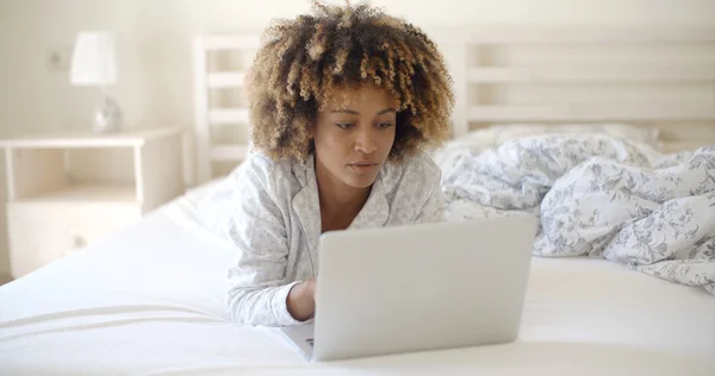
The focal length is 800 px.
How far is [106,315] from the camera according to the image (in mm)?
1347

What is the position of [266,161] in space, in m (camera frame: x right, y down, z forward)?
(-0.16, -0.05, 1.38)

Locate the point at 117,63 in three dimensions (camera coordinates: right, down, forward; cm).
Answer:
(-81, -42, 271)

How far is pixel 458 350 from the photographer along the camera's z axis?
3.71 feet

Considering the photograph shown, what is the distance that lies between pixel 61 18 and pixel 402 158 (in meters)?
1.97

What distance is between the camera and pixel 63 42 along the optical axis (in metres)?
2.95

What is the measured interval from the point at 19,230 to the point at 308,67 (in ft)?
5.58

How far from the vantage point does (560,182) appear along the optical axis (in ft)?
5.89

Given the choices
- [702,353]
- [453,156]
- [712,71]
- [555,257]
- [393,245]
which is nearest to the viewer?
[393,245]

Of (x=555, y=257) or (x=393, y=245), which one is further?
(x=555, y=257)

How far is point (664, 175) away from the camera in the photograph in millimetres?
1713

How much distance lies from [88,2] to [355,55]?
196 cm

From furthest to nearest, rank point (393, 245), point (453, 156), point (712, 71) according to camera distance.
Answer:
point (712, 71) → point (453, 156) → point (393, 245)

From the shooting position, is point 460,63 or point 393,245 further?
point 460,63

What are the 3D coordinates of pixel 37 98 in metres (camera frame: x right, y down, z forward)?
(-1.19, -0.33, 2.98)

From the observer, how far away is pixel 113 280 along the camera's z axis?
1582 millimetres

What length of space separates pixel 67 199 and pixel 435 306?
1918 millimetres

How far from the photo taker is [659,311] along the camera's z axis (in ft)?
4.44

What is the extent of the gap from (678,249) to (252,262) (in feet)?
2.78

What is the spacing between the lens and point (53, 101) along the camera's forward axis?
117 inches

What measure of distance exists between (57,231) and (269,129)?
152cm

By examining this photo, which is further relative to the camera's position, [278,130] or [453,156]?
[453,156]

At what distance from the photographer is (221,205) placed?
2066 millimetres
